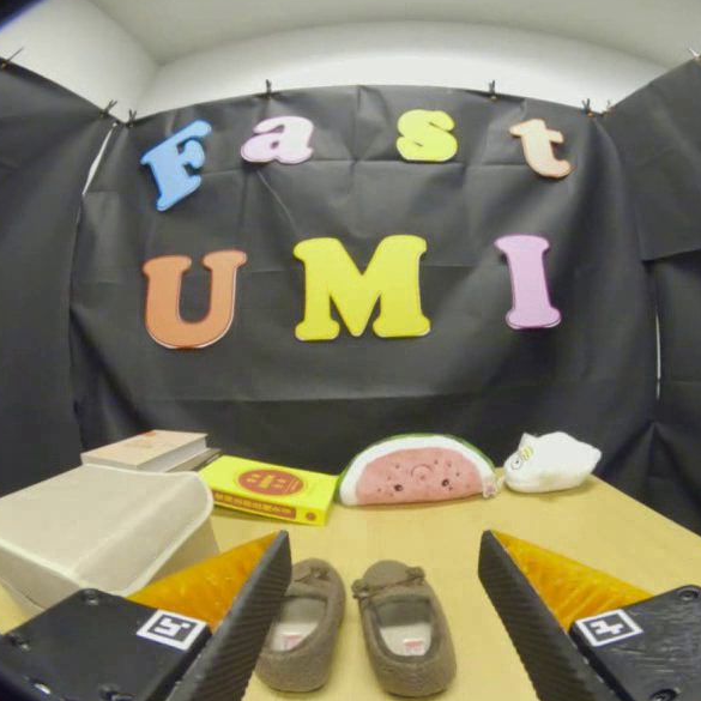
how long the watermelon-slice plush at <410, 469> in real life Best guess, 0.283 meters.
